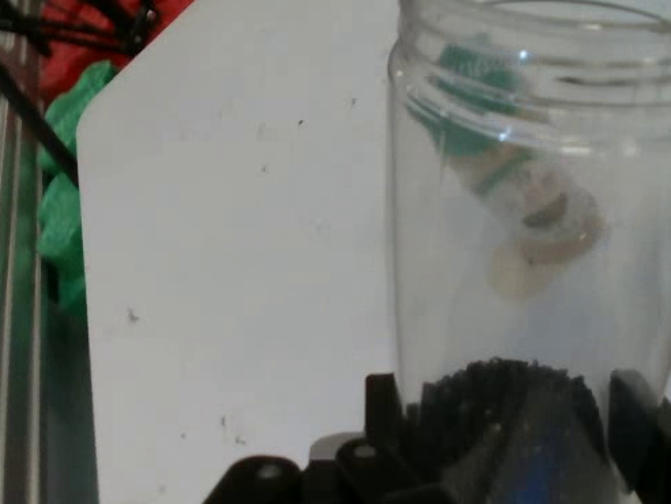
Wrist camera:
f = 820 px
What's the z-distance of the spot at (x=106, y=145) from the camera? Answer in a sentence.
It's about 67.8 centimeters away.

For my depth test, please say which of the spot at (x=264, y=139) and the spot at (x=164, y=431) is the farther object. Answer in a sentence.
The spot at (x=264, y=139) is more distant.

Where along the depth axis is the spot at (x=354, y=157), counting from the camera? Tell me briefly.
46.0 centimeters, roughly.

Please report the distance between the lens and the spot at (x=229, y=328). Answer in a sentence.
I'd estimate 45.1 centimeters.

Find the distance between the spot at (x=264, y=139) and the spot at (x=270, y=407). Tell me briefly.
approx 19.7 centimeters

Along the viewing direction, how far away is the spot at (x=115, y=192)? Tell me briefly.
Roughly 62.3 centimeters.

